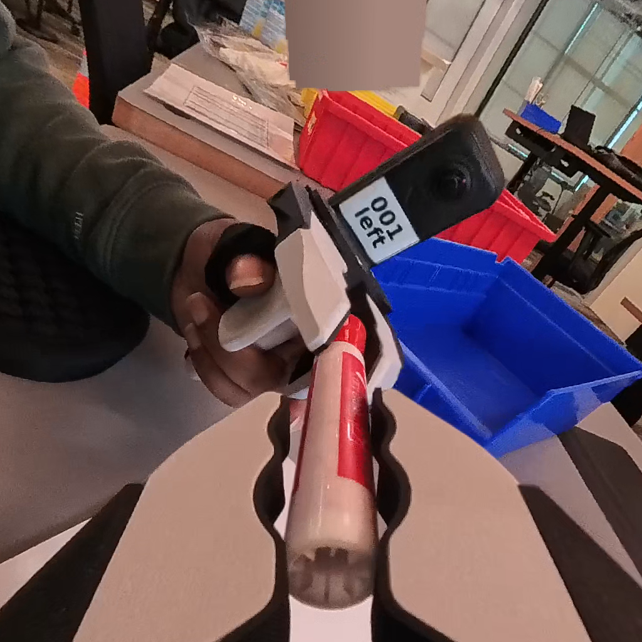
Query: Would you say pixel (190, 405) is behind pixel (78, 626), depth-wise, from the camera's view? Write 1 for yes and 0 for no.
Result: 1
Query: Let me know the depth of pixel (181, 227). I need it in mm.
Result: Roughly 321 millimeters from the viewpoint.
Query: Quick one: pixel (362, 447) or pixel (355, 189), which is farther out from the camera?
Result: Pixel (355, 189) is the farther one.
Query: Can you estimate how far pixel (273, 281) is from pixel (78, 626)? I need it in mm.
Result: roughly 162 millimeters
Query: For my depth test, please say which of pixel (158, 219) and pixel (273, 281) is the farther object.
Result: Pixel (158, 219), by depth.
